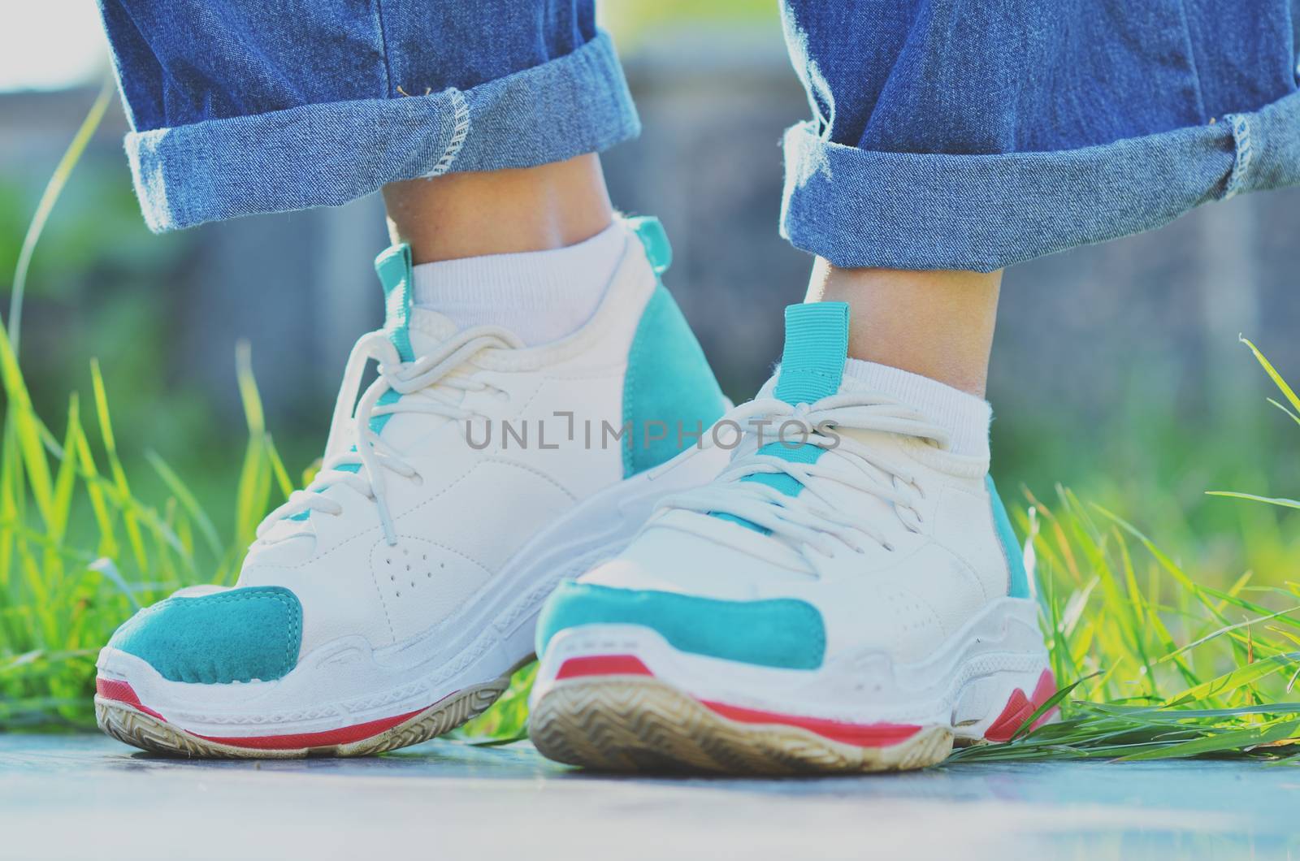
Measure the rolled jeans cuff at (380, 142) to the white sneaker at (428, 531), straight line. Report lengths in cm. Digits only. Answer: 13.6
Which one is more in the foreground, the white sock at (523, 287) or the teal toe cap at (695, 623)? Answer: teal toe cap
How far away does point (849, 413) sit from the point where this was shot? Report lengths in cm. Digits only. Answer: 67.4
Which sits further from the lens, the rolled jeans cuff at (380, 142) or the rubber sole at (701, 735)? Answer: rolled jeans cuff
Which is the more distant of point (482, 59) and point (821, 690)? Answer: point (482, 59)
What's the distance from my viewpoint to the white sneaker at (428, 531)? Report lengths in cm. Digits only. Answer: 71.1
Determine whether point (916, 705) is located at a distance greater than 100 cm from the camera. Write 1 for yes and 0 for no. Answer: 0
